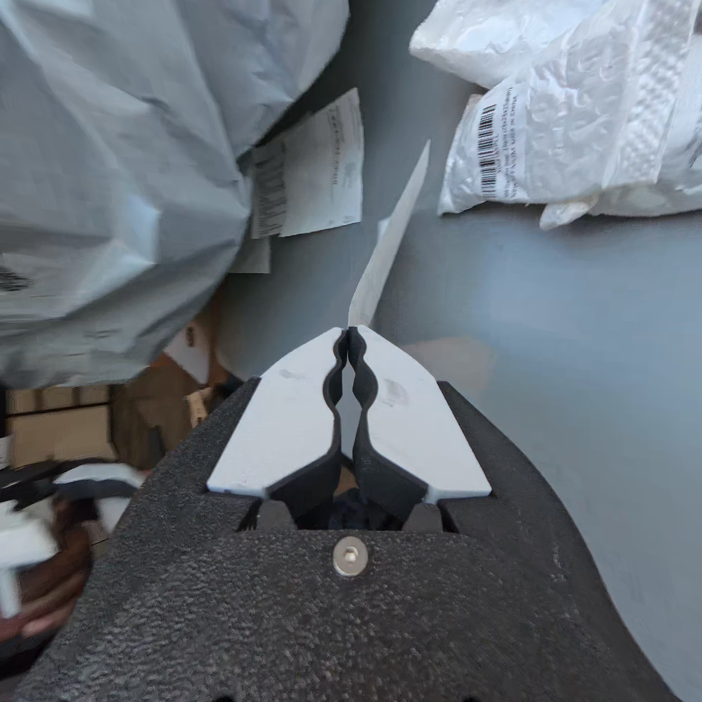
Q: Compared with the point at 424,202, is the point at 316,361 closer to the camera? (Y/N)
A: Y
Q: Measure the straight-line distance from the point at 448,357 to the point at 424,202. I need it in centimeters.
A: 10.9
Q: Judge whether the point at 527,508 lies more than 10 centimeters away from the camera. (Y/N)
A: N
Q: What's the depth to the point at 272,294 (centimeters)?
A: 33.6
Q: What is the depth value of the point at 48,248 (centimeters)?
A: 19.1
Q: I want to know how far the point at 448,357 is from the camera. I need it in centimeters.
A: 20.0
